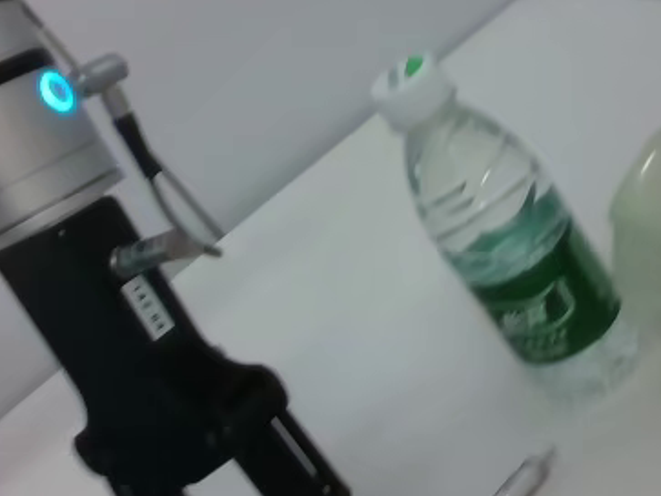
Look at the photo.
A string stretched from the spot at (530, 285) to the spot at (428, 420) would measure 12.3cm.
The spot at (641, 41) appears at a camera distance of 74.5cm.
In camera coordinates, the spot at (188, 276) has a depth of 88.5cm.
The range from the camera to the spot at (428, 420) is 56.4cm.
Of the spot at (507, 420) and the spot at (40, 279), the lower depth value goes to the spot at (40, 279).
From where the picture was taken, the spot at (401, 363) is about 61.7cm away.
